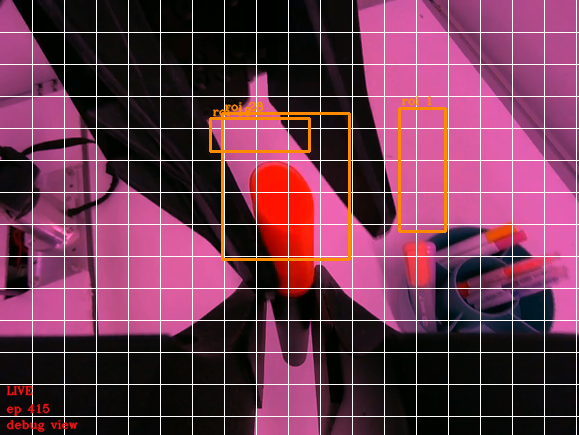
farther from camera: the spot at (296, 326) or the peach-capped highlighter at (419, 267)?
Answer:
The peach-capped highlighter at (419, 267).
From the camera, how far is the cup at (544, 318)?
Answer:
36.2 cm.
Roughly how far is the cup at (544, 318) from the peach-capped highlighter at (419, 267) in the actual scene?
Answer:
14.1 cm.
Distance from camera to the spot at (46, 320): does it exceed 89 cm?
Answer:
No.
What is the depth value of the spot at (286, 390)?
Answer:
43.2 cm.
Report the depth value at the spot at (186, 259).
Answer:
51.6 cm.
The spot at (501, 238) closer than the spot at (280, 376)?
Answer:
Yes.
